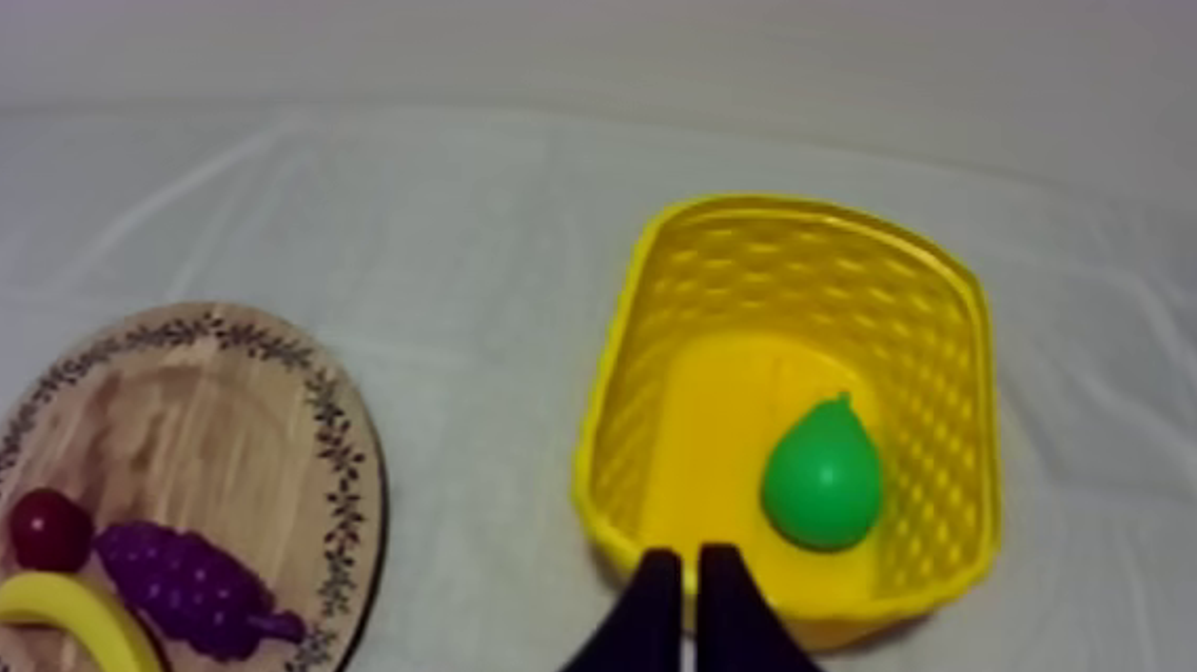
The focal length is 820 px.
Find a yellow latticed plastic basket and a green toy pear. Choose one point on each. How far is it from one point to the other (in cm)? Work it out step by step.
Yellow latticed plastic basket: pixel (943, 367), depth ≈ 41.8 cm
Green toy pear: pixel (822, 477), depth ≈ 39.5 cm
Gap in the image plane ≈ 8.6 cm
Depth gap = 41.8 − 39.5 = 2.3 cm
Straight-line distance = √(gap in the image plane² + depth gap²) = √(8.6² + 2.3²) = 8.9 cm
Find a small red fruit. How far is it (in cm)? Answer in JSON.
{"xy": [49, 529], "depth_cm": 32.8}
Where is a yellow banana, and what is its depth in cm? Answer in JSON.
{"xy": [83, 630], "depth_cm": 30.7}
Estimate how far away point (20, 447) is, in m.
0.38
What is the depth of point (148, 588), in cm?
30.7
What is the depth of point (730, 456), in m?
0.44
